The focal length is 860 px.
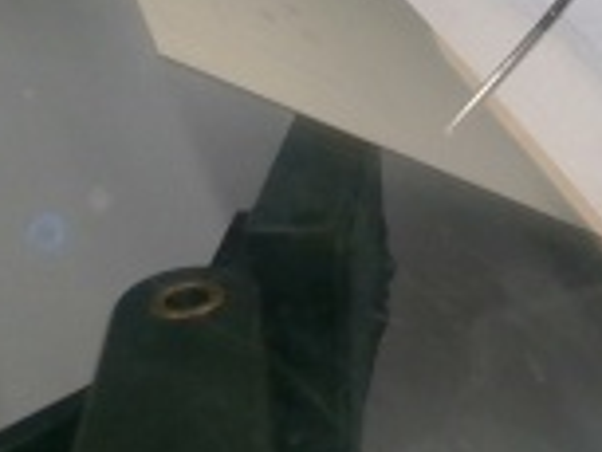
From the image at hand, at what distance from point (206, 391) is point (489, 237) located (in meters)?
0.194

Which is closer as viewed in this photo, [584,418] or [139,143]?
[584,418]

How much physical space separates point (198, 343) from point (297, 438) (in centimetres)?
1.7

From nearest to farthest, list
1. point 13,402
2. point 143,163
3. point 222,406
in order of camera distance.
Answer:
point 222,406 → point 13,402 → point 143,163

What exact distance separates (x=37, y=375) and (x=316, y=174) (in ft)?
0.442

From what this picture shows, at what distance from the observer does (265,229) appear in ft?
0.249

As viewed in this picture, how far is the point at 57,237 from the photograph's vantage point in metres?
0.228

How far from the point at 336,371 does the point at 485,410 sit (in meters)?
0.136

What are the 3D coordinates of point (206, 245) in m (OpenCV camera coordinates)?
(-0.024, 0.005, 0.231)

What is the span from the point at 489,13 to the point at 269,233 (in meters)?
0.297

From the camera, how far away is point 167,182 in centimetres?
24.8

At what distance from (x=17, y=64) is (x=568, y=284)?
181 mm

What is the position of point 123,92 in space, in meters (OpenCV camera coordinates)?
(-0.054, -0.042, 0.275)

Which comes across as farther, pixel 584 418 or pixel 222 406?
pixel 584 418

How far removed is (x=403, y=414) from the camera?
0.658ft

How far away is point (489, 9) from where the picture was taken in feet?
1.144

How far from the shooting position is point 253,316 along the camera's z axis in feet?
0.227

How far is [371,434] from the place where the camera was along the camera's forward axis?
0.643 feet

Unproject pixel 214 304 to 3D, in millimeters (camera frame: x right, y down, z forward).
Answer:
(-7, 6, 72)

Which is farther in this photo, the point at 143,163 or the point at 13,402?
the point at 143,163

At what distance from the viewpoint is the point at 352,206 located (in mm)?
78

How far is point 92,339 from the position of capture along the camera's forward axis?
207mm

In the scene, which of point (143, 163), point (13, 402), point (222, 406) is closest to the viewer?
point (222, 406)
